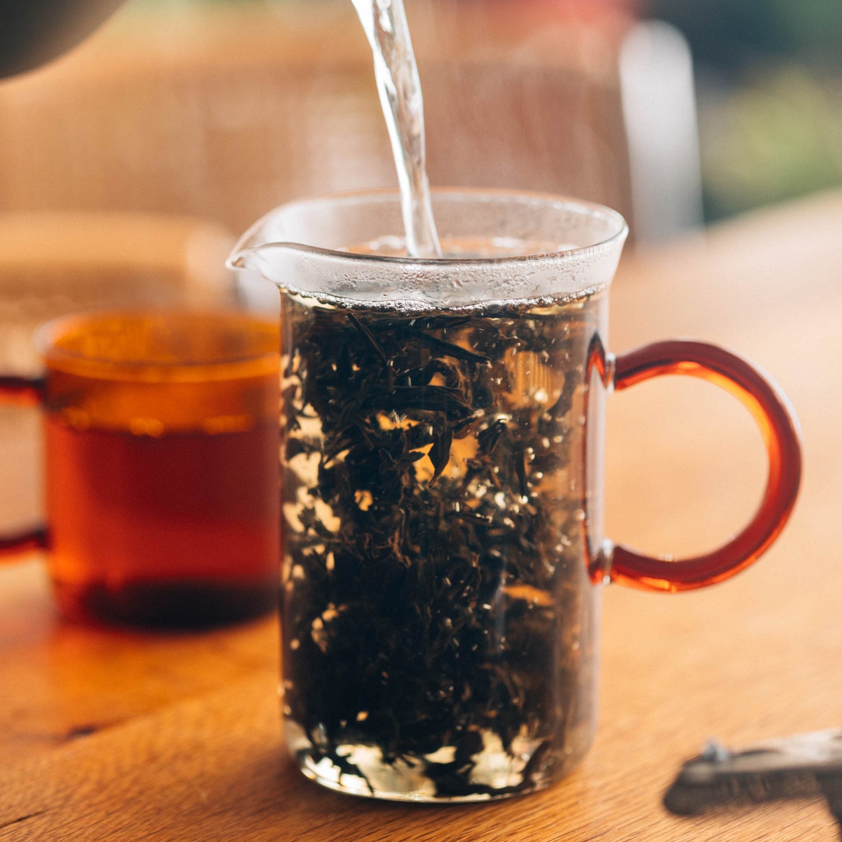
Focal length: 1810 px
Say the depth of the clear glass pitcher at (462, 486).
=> Around 42.0 centimetres.
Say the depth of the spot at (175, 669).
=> Around 51.8 centimetres.
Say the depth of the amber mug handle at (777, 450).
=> Around 44.8 centimetres.
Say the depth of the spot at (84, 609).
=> Around 54.1 centimetres.
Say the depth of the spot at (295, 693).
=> Around 44.9 centimetres.
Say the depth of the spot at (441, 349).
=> Around 41.3 centimetres.
